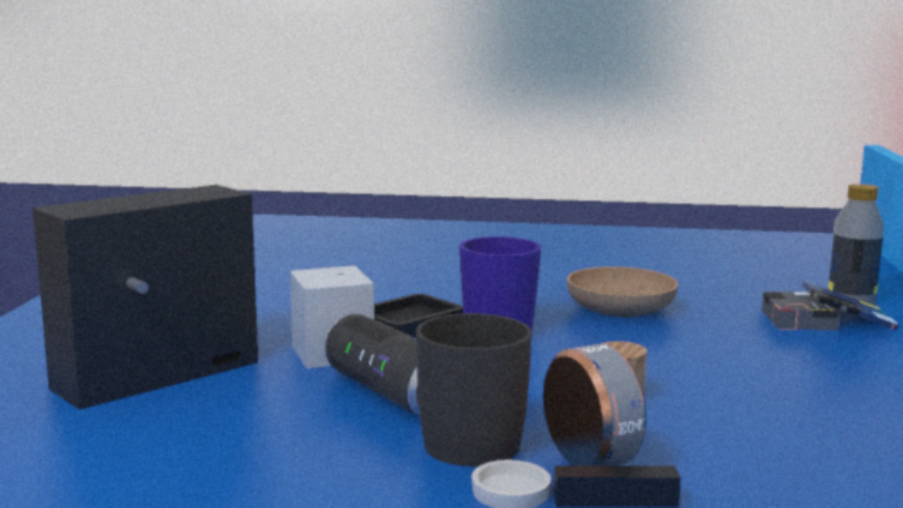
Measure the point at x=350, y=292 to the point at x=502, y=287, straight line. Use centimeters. 14.6
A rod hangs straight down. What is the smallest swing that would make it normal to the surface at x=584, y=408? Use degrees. 90
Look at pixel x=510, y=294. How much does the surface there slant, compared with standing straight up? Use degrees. 4
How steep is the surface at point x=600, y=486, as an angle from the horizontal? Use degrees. 90
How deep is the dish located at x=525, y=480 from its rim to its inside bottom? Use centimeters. 0.8
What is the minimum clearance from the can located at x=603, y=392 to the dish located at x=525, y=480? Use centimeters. 2.9
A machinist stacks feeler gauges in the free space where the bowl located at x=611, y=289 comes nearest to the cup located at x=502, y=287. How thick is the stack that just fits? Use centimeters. 6.6
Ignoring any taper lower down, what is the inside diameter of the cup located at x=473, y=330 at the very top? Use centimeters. 7.6
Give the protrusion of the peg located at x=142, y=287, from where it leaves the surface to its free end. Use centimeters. 1.9
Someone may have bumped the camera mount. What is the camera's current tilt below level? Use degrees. 14
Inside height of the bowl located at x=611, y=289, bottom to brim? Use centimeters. 2.8
